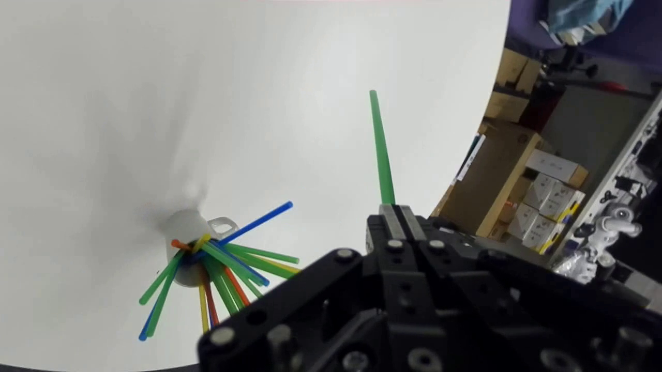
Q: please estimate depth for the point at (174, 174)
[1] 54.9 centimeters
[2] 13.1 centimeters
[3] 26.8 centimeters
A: [1] 54.9 centimeters
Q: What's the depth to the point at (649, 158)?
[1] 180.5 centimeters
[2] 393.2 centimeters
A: [1] 180.5 centimeters
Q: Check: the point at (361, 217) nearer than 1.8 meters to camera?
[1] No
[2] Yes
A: [2] Yes
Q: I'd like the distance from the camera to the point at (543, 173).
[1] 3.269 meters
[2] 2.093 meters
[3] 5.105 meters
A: [2] 2.093 meters
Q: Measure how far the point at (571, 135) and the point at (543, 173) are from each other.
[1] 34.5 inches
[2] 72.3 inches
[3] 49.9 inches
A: [1] 34.5 inches
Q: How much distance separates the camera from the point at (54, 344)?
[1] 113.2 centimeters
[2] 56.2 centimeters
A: [2] 56.2 centimeters
